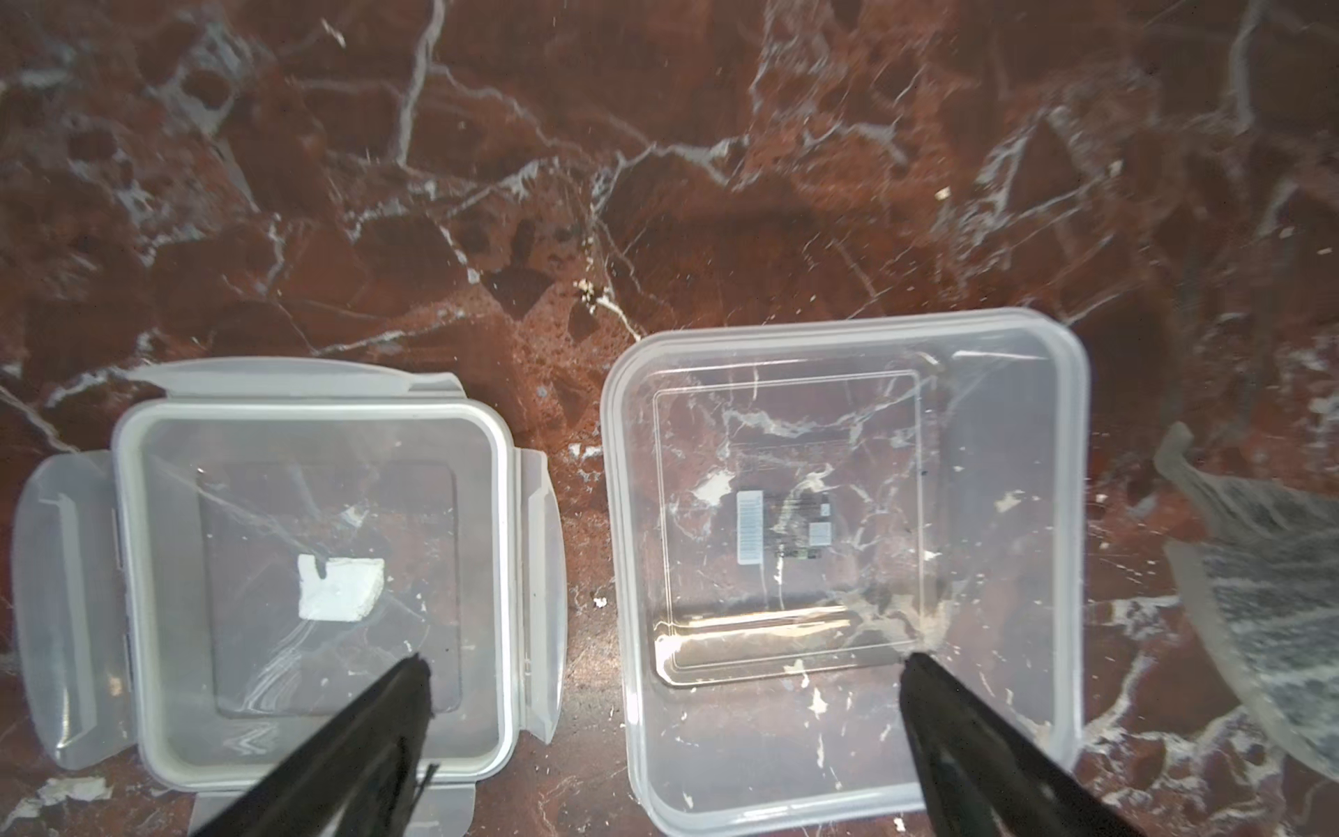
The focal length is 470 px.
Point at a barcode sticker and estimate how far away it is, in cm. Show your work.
Pixel: (750, 498)
Edges: (750, 490), (750, 564)
Span in the image = 564 - 490 = 74 px
Real span: about 3.5 cm
Distance = focal length * real span / span in the image = 470 * 3.5 / 74 = 22.2 cm
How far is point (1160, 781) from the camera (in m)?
0.267
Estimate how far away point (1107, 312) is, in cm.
24.3
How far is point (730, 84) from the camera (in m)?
0.221
